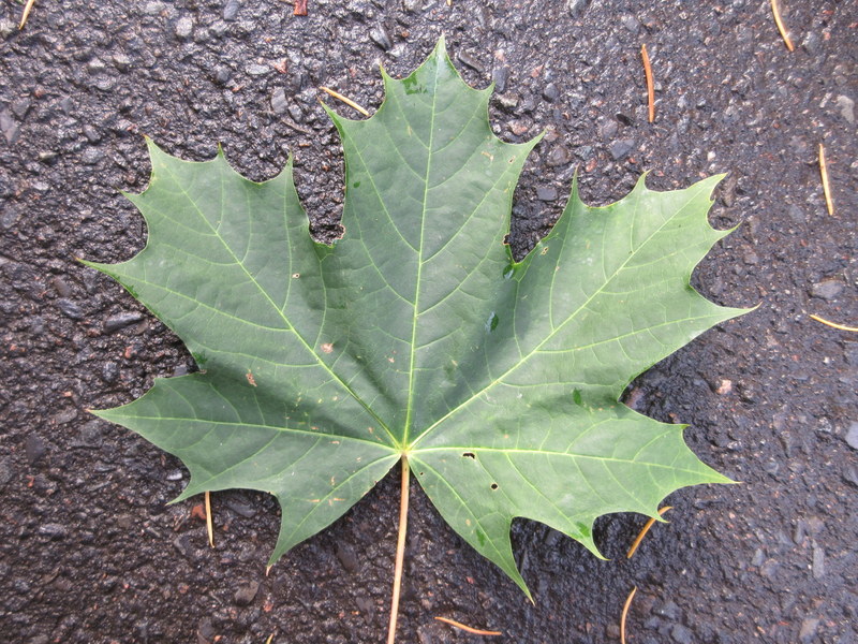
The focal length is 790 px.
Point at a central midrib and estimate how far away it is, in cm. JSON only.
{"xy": [420, 254], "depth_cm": 19.3}
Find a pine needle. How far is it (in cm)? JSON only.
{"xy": [649, 82], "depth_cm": 23.3}
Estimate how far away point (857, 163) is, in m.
0.233
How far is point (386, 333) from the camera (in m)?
0.197
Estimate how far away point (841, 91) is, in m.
0.234
